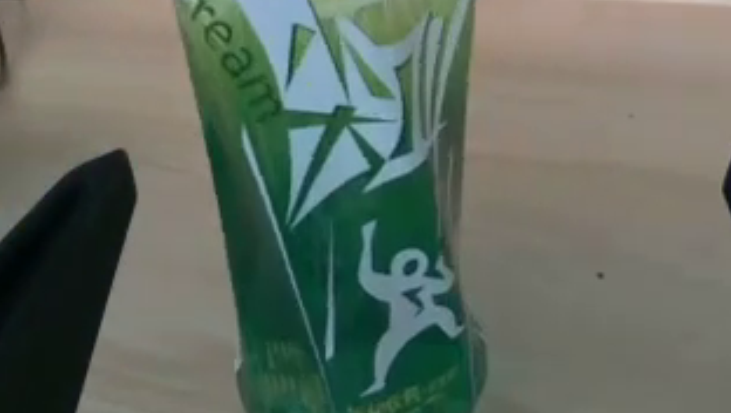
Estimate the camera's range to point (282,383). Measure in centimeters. 19.0
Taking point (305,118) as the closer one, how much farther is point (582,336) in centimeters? 11.8
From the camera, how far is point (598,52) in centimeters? 43.8
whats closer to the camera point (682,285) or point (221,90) point (221,90)
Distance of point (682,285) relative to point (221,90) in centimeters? 20.0
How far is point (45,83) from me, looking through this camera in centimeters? 48.3
